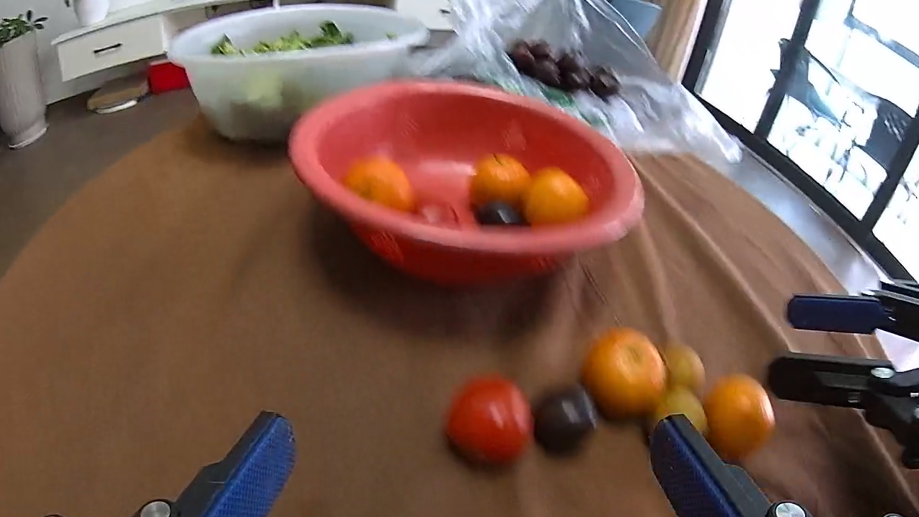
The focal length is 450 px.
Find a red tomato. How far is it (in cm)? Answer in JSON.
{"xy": [491, 417], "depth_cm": 15.8}
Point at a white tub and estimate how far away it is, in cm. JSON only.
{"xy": [251, 95], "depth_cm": 27.5}
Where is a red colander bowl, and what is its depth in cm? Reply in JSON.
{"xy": [434, 128], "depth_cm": 31.4}
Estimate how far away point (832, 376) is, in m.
0.132
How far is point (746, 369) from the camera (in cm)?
22.5
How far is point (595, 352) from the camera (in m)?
0.195
